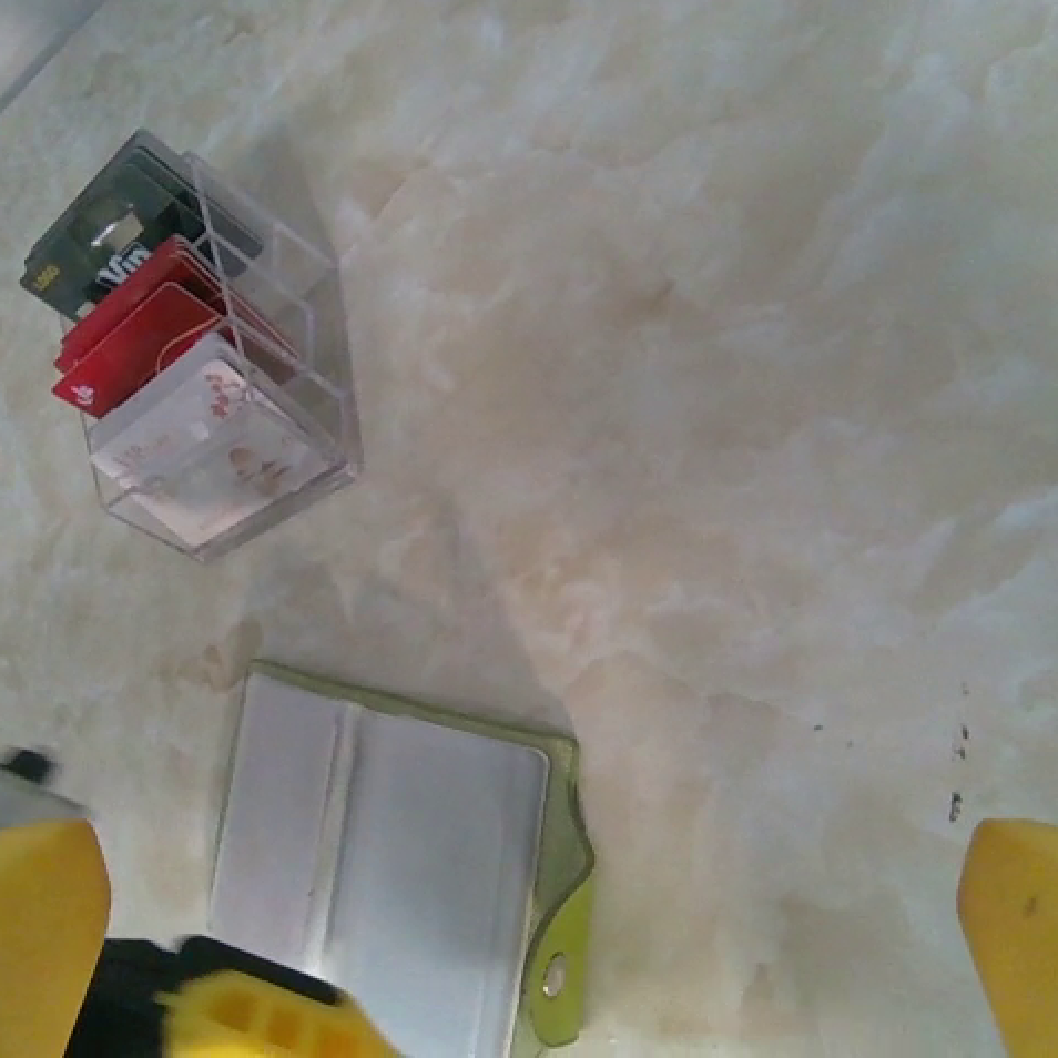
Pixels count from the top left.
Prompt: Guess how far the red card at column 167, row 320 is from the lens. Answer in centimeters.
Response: 30.1 cm

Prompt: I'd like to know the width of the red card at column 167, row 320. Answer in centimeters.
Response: 2.0 cm

